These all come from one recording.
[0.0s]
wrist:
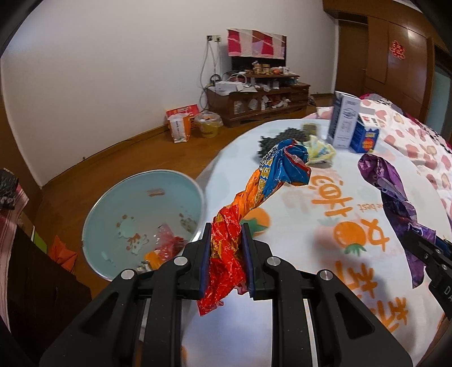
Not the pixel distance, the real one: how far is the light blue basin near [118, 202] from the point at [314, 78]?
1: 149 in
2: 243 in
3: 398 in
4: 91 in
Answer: 1: 149 in
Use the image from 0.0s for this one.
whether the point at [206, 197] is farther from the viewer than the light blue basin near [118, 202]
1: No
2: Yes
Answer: 1: No
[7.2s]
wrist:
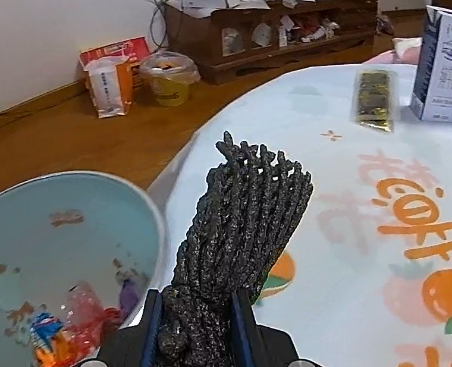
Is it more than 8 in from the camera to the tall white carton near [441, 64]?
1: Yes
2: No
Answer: 1: Yes
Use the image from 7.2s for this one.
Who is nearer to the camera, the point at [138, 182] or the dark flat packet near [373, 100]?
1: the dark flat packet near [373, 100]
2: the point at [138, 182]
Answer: 1: the dark flat packet near [373, 100]
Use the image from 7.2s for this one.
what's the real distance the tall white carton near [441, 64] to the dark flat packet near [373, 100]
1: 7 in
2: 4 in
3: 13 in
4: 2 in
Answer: 2: 4 in
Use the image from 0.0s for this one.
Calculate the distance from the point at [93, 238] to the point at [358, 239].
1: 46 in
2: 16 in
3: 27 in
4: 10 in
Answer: 2: 16 in
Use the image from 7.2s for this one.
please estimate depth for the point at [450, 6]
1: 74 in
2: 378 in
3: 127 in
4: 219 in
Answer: 3: 127 in
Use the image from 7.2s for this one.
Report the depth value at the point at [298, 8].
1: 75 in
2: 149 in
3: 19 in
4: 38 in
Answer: 1: 75 in
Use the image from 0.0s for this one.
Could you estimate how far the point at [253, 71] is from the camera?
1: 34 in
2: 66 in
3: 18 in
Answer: 2: 66 in
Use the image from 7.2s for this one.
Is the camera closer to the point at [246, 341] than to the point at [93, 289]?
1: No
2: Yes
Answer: 2: Yes
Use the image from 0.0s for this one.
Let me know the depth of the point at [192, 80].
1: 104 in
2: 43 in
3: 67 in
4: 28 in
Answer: 3: 67 in
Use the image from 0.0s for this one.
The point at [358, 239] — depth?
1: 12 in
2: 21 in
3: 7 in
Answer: 3: 7 in
